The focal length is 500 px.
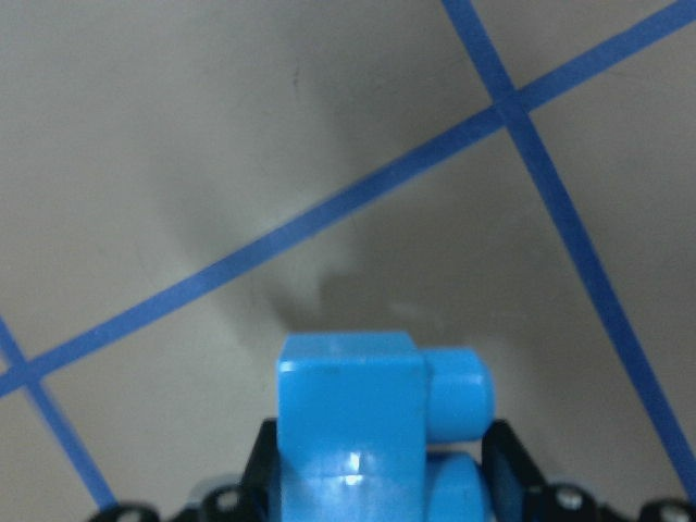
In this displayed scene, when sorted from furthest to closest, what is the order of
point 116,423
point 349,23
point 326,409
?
point 116,423
point 349,23
point 326,409

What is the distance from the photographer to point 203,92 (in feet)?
0.68

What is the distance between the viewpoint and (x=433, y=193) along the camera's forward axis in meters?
0.21

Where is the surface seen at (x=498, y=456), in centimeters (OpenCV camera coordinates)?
(4.1, 5.3, 13.9)

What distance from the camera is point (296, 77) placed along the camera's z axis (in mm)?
204

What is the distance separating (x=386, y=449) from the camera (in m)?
0.13

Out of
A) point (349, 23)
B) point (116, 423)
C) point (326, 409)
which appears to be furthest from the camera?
point (116, 423)

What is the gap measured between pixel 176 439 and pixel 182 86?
6.02 inches

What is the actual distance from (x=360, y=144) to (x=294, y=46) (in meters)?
0.05

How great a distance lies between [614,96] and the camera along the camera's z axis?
0.20 metres

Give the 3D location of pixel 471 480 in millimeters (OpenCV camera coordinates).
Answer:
(32, 58, 135)

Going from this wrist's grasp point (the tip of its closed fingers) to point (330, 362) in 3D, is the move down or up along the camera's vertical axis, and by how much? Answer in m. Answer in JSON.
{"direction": "up", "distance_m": 0.033}

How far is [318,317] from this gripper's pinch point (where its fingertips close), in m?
0.07

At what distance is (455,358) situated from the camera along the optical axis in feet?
0.44

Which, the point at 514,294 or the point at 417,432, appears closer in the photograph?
the point at 417,432

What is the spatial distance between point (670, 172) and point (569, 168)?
4.0cm

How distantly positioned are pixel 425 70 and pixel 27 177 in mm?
173

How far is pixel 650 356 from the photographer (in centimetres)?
21.0

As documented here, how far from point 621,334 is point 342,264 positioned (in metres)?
0.12

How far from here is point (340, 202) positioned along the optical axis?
0.685 ft

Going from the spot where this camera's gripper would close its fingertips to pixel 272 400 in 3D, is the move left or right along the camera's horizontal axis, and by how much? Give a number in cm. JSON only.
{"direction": "left", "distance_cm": 4.7}

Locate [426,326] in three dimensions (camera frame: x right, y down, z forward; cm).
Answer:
(3.2, 2.7, 21.3)

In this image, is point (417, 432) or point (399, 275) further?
point (399, 275)

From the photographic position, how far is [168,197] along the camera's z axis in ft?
0.70

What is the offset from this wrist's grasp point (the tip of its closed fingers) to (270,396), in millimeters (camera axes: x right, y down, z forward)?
(-48, 1, 61)

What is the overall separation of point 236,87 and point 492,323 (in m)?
0.14
